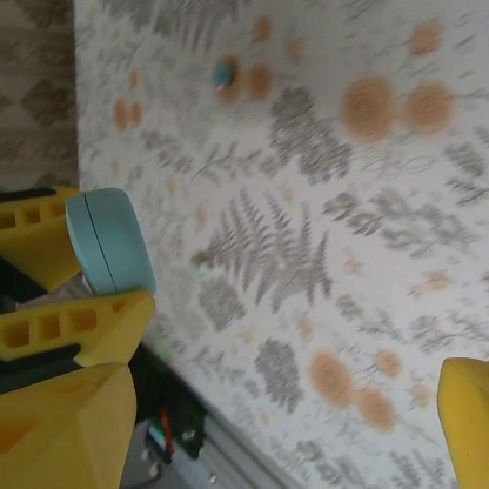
[INFO] gripper lateral delta to the teal charging case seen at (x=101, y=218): left: 7.2cm
[INFO] approach-axis distance from the jaw tips to the teal charging case: 9.4cm
